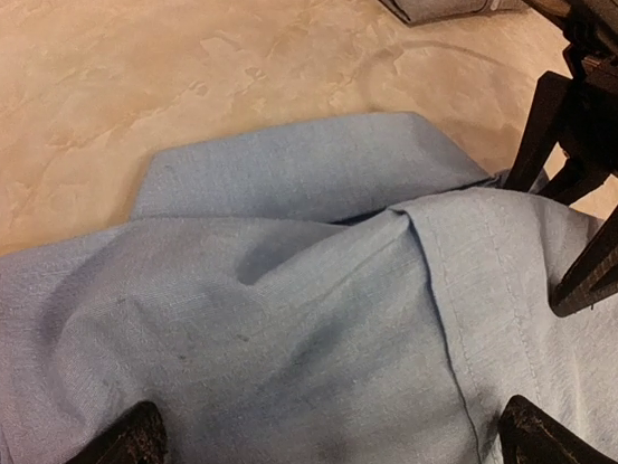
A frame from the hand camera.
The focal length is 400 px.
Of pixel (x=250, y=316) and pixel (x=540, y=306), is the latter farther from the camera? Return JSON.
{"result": true}

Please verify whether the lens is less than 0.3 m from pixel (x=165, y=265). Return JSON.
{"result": true}

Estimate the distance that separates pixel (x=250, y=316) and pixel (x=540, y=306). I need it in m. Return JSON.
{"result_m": 0.101}

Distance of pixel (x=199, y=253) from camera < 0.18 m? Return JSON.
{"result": true}

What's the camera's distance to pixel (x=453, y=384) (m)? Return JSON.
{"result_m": 0.102}

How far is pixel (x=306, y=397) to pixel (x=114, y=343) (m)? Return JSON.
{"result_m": 0.054}

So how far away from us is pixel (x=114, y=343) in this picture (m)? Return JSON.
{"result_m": 0.096}

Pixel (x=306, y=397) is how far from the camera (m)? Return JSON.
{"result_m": 0.100}

